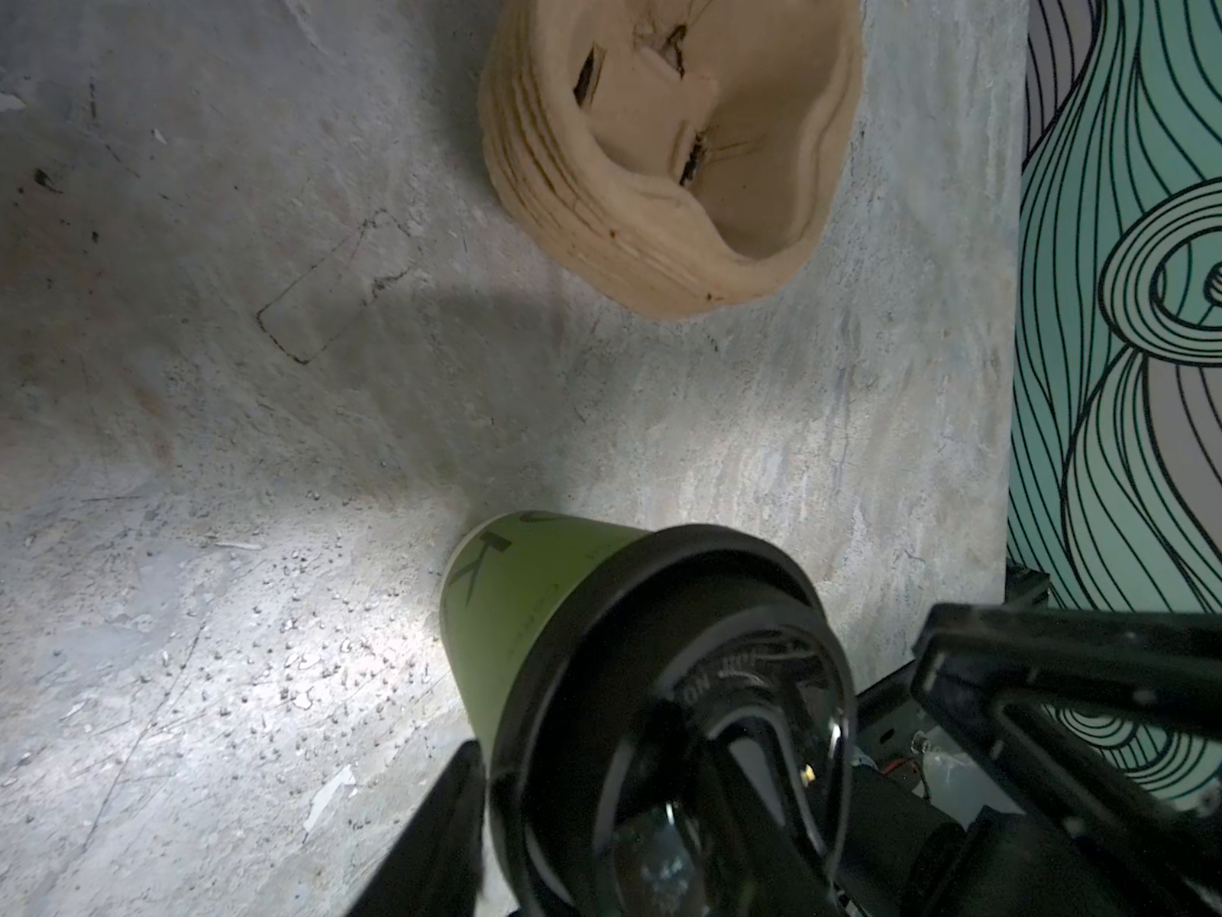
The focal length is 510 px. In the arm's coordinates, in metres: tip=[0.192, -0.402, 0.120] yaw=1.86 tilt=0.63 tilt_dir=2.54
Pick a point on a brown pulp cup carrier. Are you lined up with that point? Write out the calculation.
Brown pulp cup carrier: pixel (664, 116)
Spot straight below the gripper: (581, 759)
Gap right in the image ≈ 0.076 m
Gap up in the image ≈ 0.158 m
Image right, in the arm's axes = (cos(yaw), sin(yaw)) = (cos(1.86), sin(1.86)) = (-0.285, 0.958)
Image up, in the arm's axes = (-sin(yaw), cos(yaw)) = (-0.958, -0.285)
Move = gap right × image right + gap up × image up = 0.076 × (-0.285, 0.958) + 0.158 × (-0.958, -0.285) = (-0.173, 0.028) m
Target = tip + move = (0.192, -0.402) + (-0.173, 0.028) = (0.019, -0.374) m
Length of the move = √((-0.173)² + 0.028²) = 0.175 m
Lined up (within 0.02 m)? 0.175 ≥ 0.02, so no
